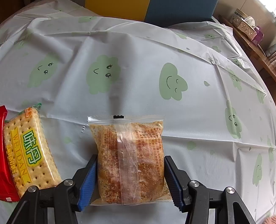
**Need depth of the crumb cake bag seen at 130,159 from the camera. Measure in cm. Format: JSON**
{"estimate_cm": 9.5}

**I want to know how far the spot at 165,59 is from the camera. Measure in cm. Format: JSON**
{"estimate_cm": 19.3}

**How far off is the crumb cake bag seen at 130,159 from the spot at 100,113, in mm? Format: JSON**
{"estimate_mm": 61}

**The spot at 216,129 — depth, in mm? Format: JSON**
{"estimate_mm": 157}

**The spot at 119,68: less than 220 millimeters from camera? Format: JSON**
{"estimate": true}

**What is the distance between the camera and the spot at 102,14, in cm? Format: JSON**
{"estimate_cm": 58.3}

